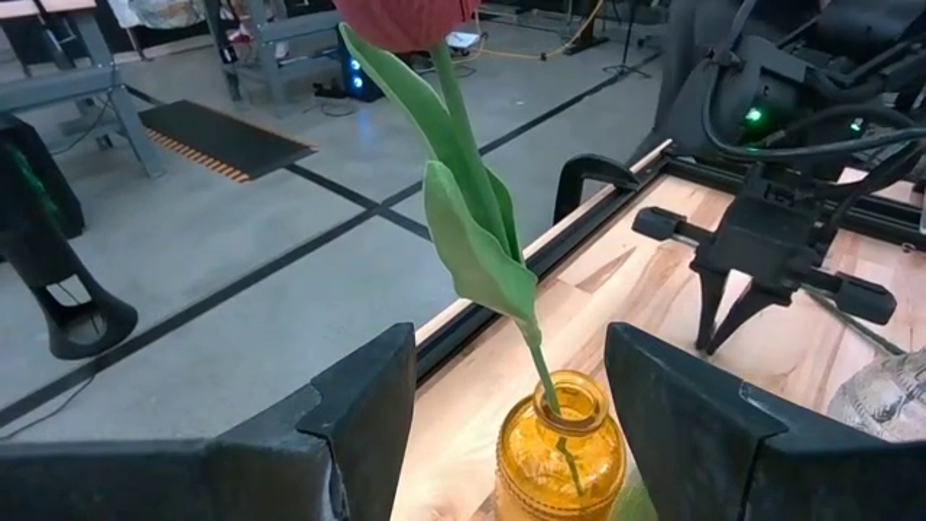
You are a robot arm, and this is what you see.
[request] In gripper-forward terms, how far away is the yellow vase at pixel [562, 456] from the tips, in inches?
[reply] 3.0
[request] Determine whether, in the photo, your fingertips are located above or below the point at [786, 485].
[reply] above
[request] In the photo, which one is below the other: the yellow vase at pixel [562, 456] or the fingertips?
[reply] the yellow vase at pixel [562, 456]
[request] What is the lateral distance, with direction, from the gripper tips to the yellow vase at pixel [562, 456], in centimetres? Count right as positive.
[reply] +3.3
